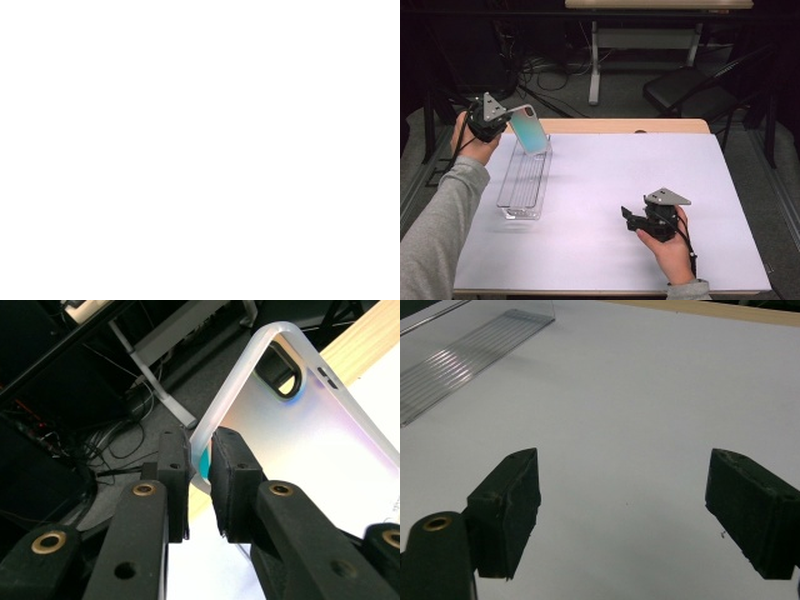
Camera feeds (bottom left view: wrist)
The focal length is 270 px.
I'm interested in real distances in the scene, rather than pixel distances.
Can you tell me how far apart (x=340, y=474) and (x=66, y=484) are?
54.20 inches

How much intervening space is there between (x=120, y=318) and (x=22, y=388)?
2.683 feet

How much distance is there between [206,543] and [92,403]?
55.99 inches

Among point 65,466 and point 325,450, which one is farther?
point 65,466

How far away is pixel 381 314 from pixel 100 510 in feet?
4.341

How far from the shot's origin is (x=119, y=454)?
1570 mm

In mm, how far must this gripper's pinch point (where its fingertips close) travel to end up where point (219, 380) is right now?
1505

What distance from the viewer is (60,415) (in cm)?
160.7

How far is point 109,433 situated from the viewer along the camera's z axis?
67.94 inches

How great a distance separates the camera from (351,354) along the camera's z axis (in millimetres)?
404

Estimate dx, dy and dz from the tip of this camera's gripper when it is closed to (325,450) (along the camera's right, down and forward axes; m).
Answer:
(0.061, -0.002, 0.029)

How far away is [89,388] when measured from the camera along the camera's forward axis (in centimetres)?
144.0

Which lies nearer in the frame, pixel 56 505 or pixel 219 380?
pixel 56 505

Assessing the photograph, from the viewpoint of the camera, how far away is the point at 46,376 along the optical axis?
1.390 meters

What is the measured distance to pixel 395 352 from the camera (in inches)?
13.77

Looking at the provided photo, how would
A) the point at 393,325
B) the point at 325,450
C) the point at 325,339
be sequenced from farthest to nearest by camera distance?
the point at 325,339 → the point at 393,325 → the point at 325,450

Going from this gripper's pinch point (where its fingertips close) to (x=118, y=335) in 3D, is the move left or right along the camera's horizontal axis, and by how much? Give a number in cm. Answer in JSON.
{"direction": "left", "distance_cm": 41.6}

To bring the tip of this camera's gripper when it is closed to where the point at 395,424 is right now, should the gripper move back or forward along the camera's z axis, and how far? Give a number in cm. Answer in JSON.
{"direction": "forward", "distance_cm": 18.4}

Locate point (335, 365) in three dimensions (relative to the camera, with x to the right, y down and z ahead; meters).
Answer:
(0.195, -0.122, 0.405)

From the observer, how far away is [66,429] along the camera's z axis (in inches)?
66.01

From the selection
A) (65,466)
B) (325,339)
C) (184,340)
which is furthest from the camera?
(184,340)

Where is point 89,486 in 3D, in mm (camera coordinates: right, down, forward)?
(-577, 192, 1376)

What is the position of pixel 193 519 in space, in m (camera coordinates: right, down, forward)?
(-0.009, 0.088, 0.343)

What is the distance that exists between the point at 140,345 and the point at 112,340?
23.7 centimetres

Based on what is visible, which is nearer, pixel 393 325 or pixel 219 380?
pixel 393 325

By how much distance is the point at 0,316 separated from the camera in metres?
1.129

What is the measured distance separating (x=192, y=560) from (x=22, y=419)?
1554 mm
